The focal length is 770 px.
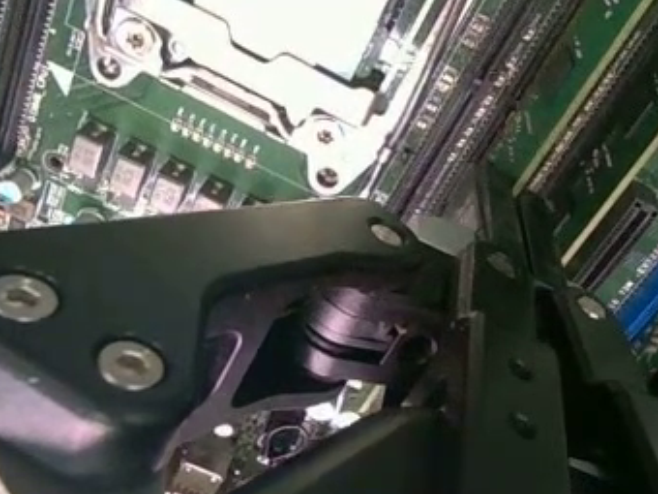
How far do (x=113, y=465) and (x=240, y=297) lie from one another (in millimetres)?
28

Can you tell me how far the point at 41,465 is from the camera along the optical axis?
0.071 meters

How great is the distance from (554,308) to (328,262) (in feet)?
0.139

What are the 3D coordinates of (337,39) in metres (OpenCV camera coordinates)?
(0.002, -0.044, 0.165)

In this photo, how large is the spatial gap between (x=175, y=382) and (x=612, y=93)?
124 mm

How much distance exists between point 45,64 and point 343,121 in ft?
0.235

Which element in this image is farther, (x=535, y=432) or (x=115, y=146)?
(x=115, y=146)

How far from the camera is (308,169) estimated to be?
189 millimetres

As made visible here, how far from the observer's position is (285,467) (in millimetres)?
76

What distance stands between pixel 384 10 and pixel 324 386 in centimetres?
8.7

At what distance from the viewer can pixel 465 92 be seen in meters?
0.170

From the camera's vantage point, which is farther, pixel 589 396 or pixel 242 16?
pixel 242 16

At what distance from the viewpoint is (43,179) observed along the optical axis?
0.681 ft

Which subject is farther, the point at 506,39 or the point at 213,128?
the point at 213,128

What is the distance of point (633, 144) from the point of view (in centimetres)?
14.6

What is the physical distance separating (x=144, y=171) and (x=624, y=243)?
118 millimetres

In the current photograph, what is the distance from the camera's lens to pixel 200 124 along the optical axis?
19.0cm

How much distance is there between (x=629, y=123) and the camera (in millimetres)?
152

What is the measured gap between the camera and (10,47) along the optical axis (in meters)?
0.185

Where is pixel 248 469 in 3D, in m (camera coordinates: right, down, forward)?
(-0.024, 0.067, 0.237)

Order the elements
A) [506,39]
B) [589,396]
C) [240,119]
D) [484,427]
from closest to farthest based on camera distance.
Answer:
[484,427], [589,396], [506,39], [240,119]

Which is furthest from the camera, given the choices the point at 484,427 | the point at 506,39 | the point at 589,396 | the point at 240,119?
the point at 240,119

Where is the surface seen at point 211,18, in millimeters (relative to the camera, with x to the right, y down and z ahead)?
(-24, -49, 168)
